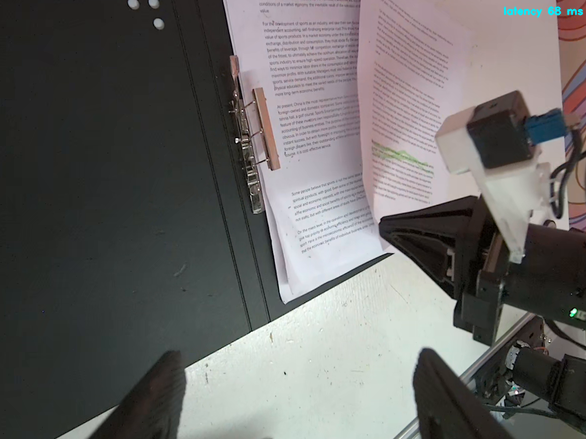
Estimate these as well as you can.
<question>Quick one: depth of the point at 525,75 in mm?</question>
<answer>530 mm</answer>
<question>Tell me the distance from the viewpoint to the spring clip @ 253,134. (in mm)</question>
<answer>294 mm</answer>
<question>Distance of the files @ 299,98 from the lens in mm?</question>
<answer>326 mm</answer>
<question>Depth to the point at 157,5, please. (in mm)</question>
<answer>251 mm</answer>
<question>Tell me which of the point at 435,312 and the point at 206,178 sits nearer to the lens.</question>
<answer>The point at 206,178</answer>
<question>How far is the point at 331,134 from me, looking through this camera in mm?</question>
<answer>352 mm</answer>
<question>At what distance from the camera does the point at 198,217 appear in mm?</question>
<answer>293 mm</answer>
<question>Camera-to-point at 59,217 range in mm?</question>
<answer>242 mm</answer>
